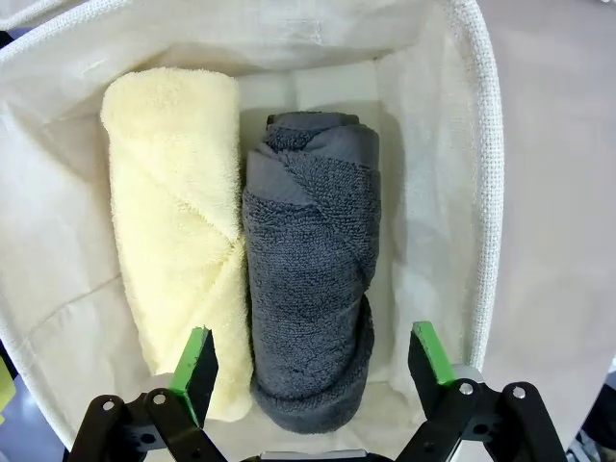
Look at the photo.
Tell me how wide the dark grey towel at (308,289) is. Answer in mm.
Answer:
66mm
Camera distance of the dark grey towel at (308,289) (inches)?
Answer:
6.7in
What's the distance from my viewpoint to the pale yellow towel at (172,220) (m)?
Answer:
0.169m
